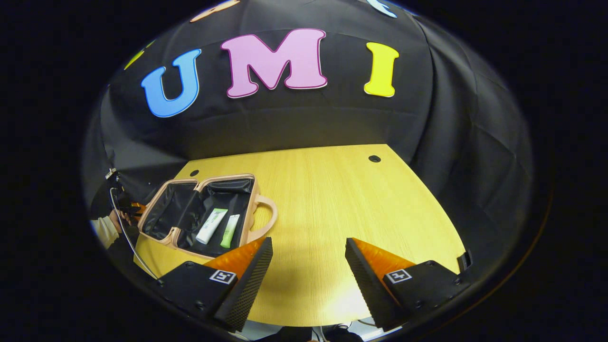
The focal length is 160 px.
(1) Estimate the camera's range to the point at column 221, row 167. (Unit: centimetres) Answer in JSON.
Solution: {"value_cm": 64.4}
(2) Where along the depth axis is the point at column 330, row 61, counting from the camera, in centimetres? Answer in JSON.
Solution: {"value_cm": 39.3}
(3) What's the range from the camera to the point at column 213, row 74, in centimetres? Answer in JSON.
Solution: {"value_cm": 35.6}
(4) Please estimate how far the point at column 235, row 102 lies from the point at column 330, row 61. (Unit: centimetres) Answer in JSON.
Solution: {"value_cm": 38.9}
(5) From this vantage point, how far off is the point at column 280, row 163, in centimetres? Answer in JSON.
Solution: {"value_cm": 64.0}
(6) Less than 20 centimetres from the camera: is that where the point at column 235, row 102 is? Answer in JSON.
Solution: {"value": false}
